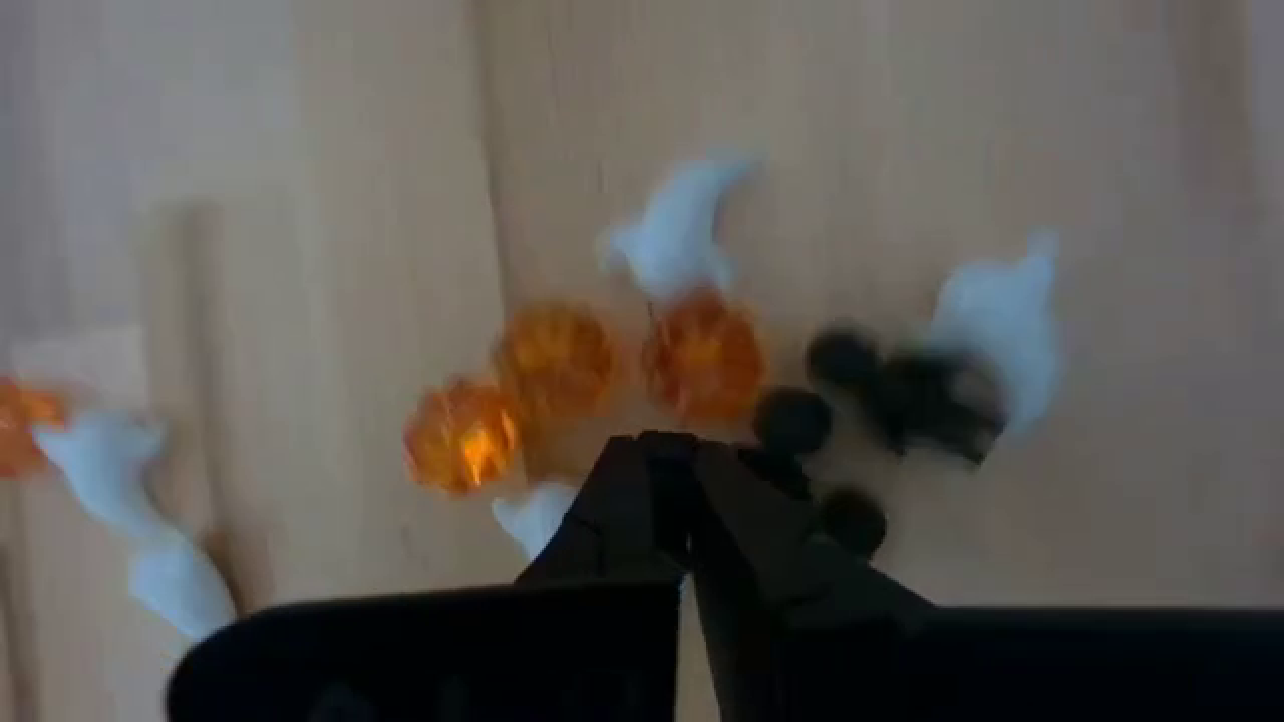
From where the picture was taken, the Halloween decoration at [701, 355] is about 11.8 centimetres away.
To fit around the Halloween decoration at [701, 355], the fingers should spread 2.3 centimetres.
